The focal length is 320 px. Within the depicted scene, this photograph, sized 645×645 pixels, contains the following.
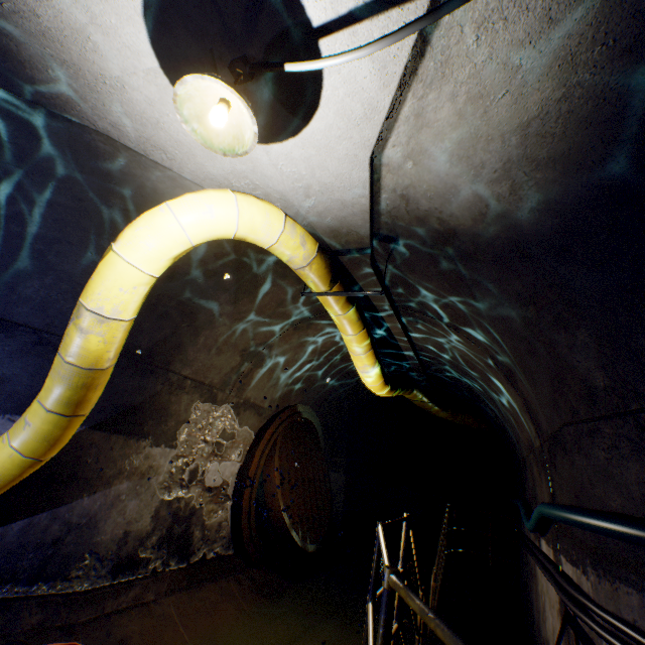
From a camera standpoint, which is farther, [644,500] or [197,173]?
[197,173]

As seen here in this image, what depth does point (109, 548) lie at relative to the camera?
12.5 feet

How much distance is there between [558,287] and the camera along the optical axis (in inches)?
85.1

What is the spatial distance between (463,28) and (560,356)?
216cm

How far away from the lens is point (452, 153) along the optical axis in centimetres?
221

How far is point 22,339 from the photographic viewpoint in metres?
3.54

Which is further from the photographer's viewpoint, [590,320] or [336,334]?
[336,334]

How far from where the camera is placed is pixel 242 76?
2010 mm

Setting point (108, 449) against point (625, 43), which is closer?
point (625, 43)

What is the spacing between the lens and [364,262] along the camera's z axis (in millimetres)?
3719

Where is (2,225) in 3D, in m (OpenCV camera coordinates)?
(-3.36, -1.02, 3.39)

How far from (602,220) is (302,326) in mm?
4234

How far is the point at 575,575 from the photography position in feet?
8.04

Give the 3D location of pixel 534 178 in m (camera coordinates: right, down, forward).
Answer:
(1.28, -0.87, 1.95)

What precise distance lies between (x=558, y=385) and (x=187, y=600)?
5382mm

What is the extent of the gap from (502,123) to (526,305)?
52.5 inches

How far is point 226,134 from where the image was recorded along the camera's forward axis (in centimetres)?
203

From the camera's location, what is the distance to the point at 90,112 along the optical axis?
2615mm

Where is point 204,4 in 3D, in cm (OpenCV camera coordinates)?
(-65, -176, 178)

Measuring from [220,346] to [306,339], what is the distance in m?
1.62

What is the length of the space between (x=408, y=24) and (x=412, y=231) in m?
1.78

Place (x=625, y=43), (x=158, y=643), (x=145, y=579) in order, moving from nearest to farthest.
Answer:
1. (x=625, y=43)
2. (x=158, y=643)
3. (x=145, y=579)

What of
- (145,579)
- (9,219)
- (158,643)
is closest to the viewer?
(9,219)
